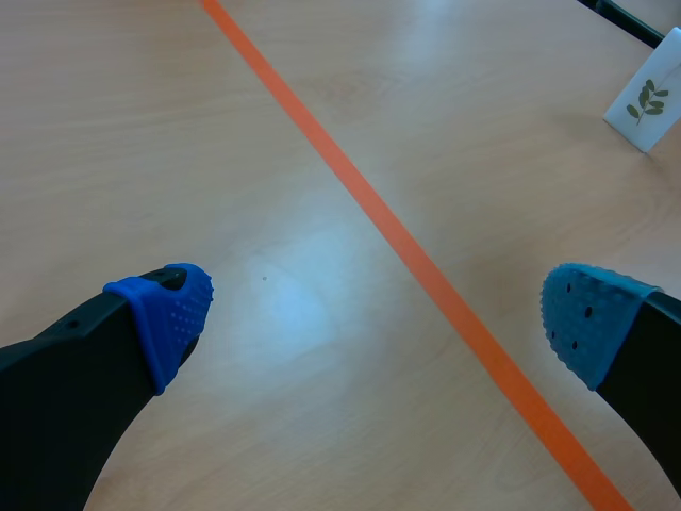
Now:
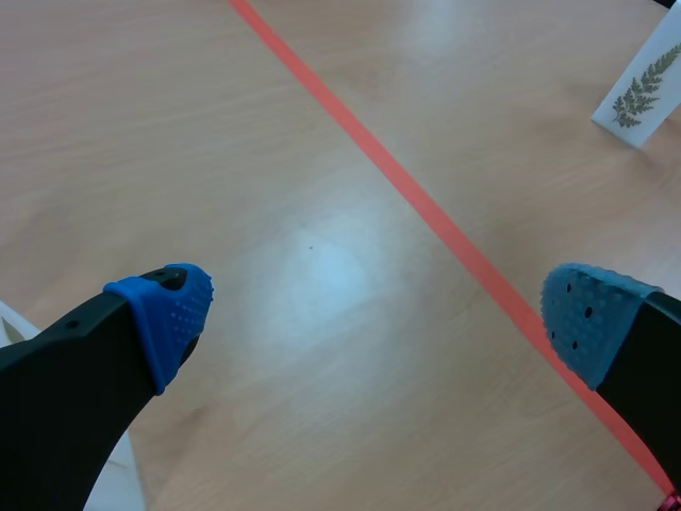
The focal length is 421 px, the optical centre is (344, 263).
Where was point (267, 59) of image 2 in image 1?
[236, 64]
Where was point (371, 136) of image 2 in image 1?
[344, 155]
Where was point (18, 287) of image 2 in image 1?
out of view
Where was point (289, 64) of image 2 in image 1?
[260, 71]
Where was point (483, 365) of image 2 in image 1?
[454, 425]
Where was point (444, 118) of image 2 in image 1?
[423, 141]
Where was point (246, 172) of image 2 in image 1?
[199, 188]
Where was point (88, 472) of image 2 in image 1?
on the gripper
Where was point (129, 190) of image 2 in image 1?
[58, 200]
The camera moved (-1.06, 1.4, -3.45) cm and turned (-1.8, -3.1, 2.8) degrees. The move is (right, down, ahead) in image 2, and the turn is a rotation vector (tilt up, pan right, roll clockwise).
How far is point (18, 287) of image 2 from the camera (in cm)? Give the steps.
Match in image 1: out of view, so can't triangulate
Depth: about 25.2 cm
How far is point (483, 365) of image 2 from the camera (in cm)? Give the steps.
Match in image 1: (454, 425)
Lens distortion: small
Corrected for the turn = (454, 425) rotated by (1.8, 3.1, -2.8) degrees = (485, 406)
Disparity in y = 406 - 365 = 41 px
Pixels from centre = 406 - 263 = 143 px
Depth = (focal length * move down - pixels from centre * move ahead) / disparity = (421 * 1.4 - 143 * (-3.45)) / 41 = (589.4 - (-493.35)) / 41 = 1082.75 / 41 = 26.4 cm
